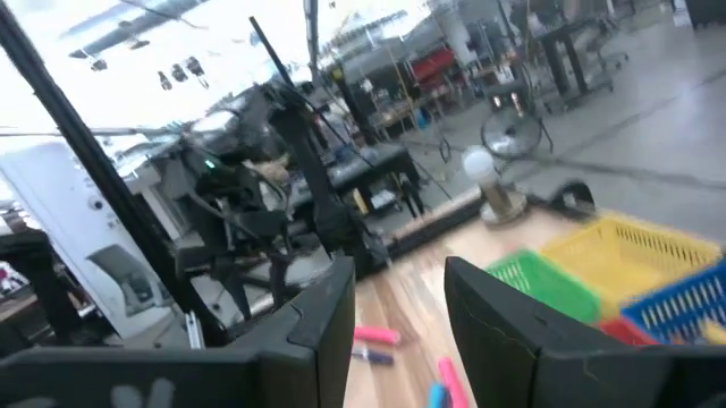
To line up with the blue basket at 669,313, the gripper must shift right.
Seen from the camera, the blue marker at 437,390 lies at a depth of 41 centimetres.
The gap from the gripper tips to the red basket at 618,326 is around 32 centimetres.
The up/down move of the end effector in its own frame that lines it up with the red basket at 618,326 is 16 centimetres down.
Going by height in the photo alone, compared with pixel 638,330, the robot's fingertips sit higher.
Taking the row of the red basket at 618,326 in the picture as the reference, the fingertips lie above it.
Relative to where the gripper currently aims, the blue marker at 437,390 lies 7 centimetres right and 28 centimetres down.
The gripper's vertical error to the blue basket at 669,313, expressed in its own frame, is 15 centimetres down.
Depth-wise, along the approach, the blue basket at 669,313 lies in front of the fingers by 18 centimetres.
